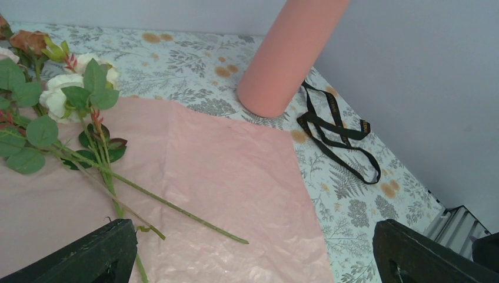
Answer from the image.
Suppose the gripper slides to the right. Is it moving toward the fuzzy green leaf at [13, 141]? Yes or no? no
Suppose the gripper extends 30 centimetres forward. Do the fingertips end up short of the point level with the fuzzy green leaf? Yes or no? no
